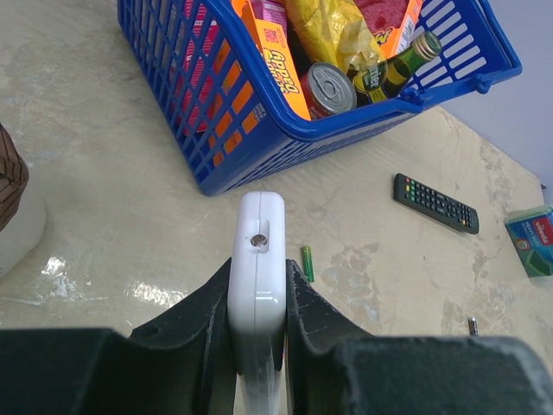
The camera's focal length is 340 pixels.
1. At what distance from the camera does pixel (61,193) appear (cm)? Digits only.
29.7
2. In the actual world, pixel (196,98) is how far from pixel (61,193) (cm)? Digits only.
14.8
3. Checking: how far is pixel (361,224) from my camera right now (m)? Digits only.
0.474
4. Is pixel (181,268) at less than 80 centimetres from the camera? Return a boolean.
true
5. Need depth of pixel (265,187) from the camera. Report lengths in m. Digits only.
0.410
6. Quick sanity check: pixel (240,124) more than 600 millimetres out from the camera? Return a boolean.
false
